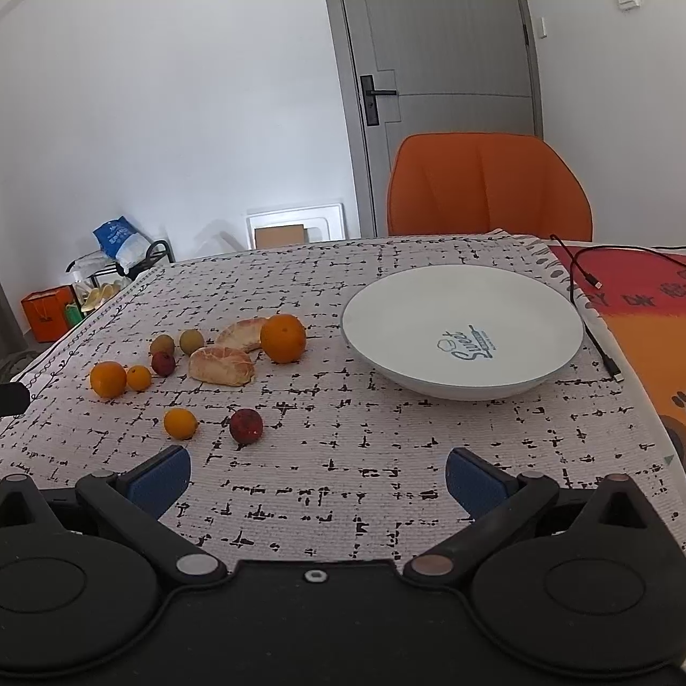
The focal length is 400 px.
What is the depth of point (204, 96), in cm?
151.4
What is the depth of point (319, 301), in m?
0.44
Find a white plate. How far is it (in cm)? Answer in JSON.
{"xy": [460, 332], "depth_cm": 34.4}
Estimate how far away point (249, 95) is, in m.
1.50
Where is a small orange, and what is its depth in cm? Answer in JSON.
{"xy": [282, 335], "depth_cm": 33.8}
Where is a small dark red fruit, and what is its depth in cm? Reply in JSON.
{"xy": [246, 424], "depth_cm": 27.0}
